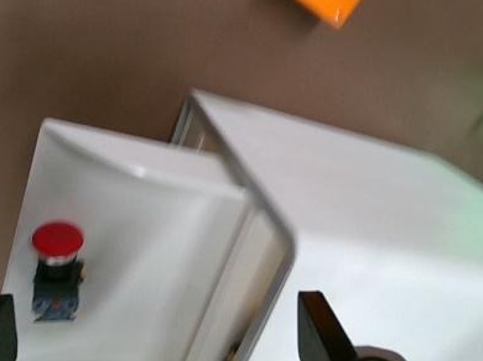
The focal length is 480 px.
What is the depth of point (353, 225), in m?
0.30
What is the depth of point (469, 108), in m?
0.61
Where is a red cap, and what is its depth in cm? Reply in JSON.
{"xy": [57, 239], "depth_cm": 37.1}
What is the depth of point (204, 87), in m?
0.53
